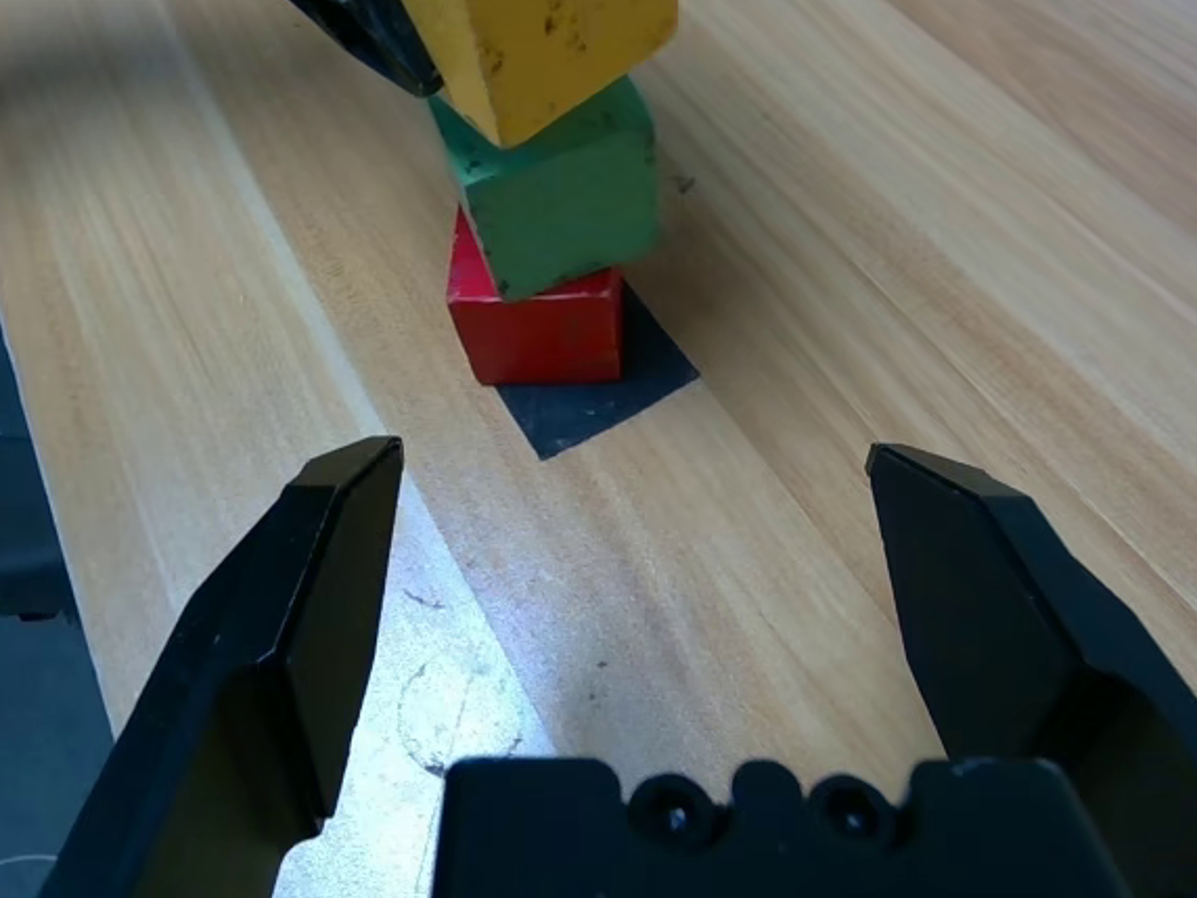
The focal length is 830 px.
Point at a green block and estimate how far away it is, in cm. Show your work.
Pixel: (561, 208)
Edge pixels: (465, 203), (654, 140)
Apparent size = √((654 - 465)² + (203 - 140)²) = 199 px
Physical size ≈ 4.1 cm
Depth = focal length · physical size / apparent size = 830 · 4.1 / 199 = 17.1 cm
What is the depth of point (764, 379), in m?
0.216
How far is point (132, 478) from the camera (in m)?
0.227
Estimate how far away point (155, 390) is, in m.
0.241
